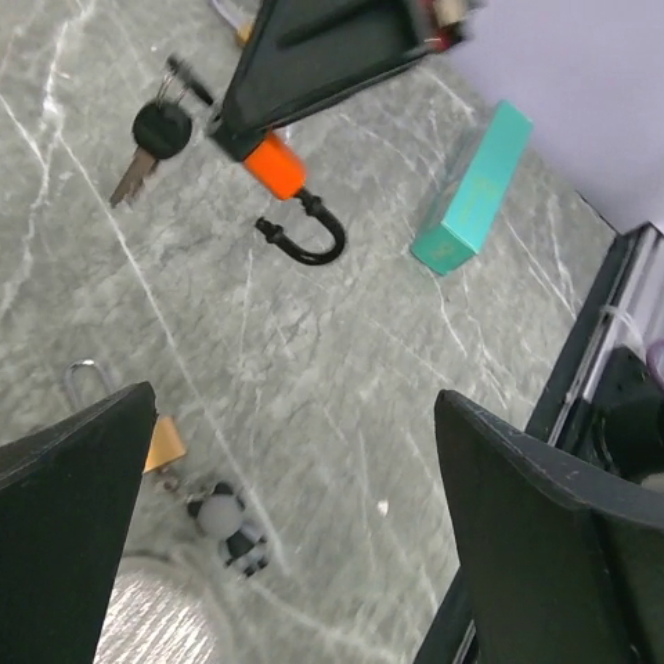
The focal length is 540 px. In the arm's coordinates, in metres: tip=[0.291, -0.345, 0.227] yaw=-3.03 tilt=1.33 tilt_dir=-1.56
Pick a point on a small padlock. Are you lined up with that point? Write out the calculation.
Small padlock: at (168, 448)
Going straight down, the gripper lands at: (170, 494)
Gap right in the picture: about -0.006 m
Gap up in the picture: about 0.024 m
Picture right, in the arm's axes = (cos(yaw), sin(yaw)) = (cos(-3.03), sin(-3.03)) = (-0.994, -0.111)
Picture up, in the arm's axes = (-sin(yaw), cos(yaw)) = (0.111, -0.994)
Move = gap right * picture right + gap up * picture up = -0.006 * (-0.994, -0.111) + 0.024 * (0.111, -0.994) = (0.009, -0.023) m
New position = tip + move = (0.291, -0.345) + (0.009, -0.023) = (0.300, -0.368) m
Distance to move = sqrt(0.009^2 + (-0.023)^2) = 0.025 m
Lined up (within 0.02 m)? 0.025 >= 0.02, so no
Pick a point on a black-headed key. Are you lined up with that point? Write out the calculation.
Black-headed key: at (161, 125)
Going straight down, the gripper lands at: (170, 494)
Gap right in the picture: about -0.046 m
Gap up in the picture: about 0.131 m
Picture right, in the arm's axes = (cos(yaw), sin(yaw)) = (cos(-3.03), sin(-3.03)) = (-0.994, -0.111)
Picture up, in the arm's axes = (-sin(yaw), cos(yaw)) = (0.111, -0.994)
Move = gap right * picture right + gap up * picture up = -0.046 * (-0.994, -0.111) + 0.131 * (0.111, -0.994) = (0.060, -0.125) m
New position = tip + move = (0.291, -0.345) + (0.060, -0.125) = (0.351, -0.470) m
Distance to move = sqrt(0.060^2 + (-0.125)^2) = 0.139 m
Lined up (within 0.02 m)? 0.139 >= 0.02, so no
